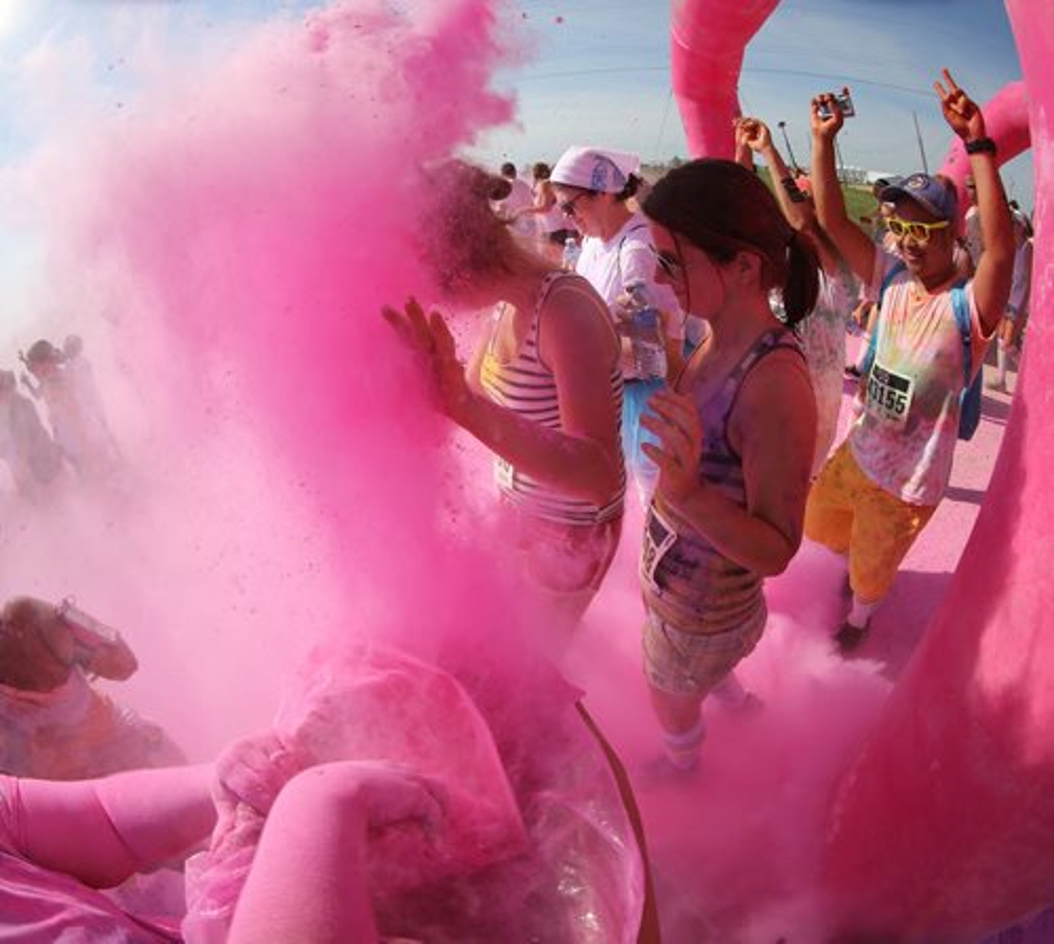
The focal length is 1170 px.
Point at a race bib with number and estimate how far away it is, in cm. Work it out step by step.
Location: (656, 544)
Edges: (650, 586), (660, 515)
Apparent size = √((660 − 650)² + (586 − 515)²) = 72 px
Real size ≈ 14.0 cm
Depth = focal length × real size ÷ apparent size = 1170 × 14.0 ÷ 72 = 227.5 cm
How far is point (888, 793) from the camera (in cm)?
211.5
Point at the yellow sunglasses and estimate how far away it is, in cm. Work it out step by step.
Location: (913, 228)
Edges: (886, 224), (943, 228)
Apparent size = √((943 − 886)² + (228 − 224)²) = 57 px
Real size ≈ 13.1 cm
Depth = focal length × real size ÷ apparent size = 1170 × 13.1 ÷ 57 = 268.9 cm
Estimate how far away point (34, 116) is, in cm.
177.5
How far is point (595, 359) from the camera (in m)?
2.082
